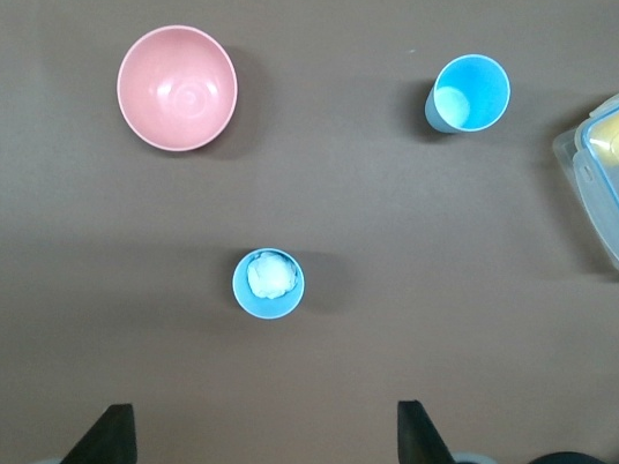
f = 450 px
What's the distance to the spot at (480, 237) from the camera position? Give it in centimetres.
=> Approx. 54.5 centimetres.
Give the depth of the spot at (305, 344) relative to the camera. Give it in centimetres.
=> Approx. 56.1 centimetres.
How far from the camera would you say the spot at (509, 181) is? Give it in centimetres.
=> Approx. 54.0 centimetres.
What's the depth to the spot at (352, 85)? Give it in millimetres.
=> Approx. 535 millimetres.
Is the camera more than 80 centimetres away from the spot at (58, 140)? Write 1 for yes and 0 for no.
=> 0
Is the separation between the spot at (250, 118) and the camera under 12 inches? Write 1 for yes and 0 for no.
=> 0
